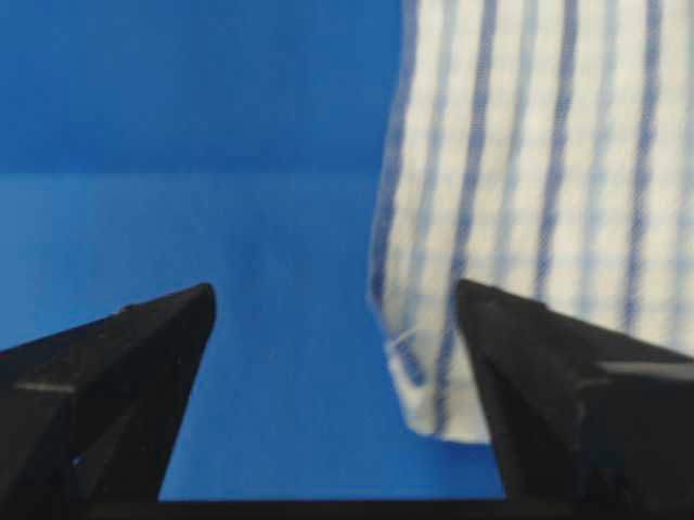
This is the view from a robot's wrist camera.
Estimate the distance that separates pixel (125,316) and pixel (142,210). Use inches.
approx. 5.1 in

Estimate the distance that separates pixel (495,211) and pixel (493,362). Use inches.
approx. 4.0 in

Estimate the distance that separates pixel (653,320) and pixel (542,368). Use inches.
approx. 5.0 in

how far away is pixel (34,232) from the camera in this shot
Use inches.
approx. 9.6 in

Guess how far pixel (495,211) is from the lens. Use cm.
approx. 22.3 cm

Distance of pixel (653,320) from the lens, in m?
approx. 0.210 m

